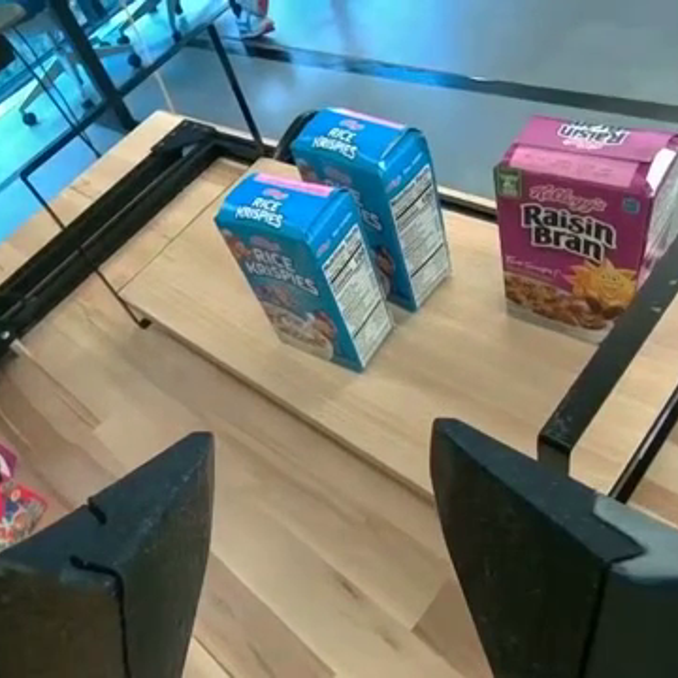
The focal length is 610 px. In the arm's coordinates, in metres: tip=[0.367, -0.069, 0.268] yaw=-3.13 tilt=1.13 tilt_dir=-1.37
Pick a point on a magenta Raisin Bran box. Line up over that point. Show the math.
Magenta Raisin Bran box: at (579, 225)
Spot straight below the gripper: below the picture
Gap right in the picture ≈ 0.099 m
Gap up in the picture ≈ 0.181 m
Picture right, in the arm's axes = (cos(yaw), sin(yaw)) = (cos(-3.13), sin(-3.13)) = (-1.000, -0.012)
Picture up, in the arm's axes = (-sin(yaw), cos(yaw)) = (0.012, -1.000)
Move = gap right · picture right + gap up · picture up = 0.099 · (-1.000, -0.012) + 0.181 · (0.012, -1.000) = (-0.097, -0.182) m
Target = tip + move = (0.367, -0.069) + (-0.097, -0.182) = (0.270, -0.251) m
Distance to move = √((-0.097)² + (-0.182)²) = 0.206 m
Already lined up (within 0.02 m)? 0.206 ≥ 0.02, so no
